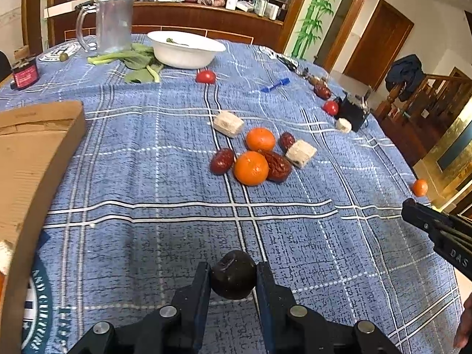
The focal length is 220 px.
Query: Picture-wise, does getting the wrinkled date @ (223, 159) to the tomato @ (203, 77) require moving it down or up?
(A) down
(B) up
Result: B
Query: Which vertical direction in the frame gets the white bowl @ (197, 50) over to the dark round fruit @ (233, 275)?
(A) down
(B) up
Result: A
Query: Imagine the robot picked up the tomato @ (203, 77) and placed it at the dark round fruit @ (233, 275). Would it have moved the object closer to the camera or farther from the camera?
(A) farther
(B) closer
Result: B
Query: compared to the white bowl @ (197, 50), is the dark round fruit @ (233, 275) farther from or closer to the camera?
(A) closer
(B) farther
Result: A
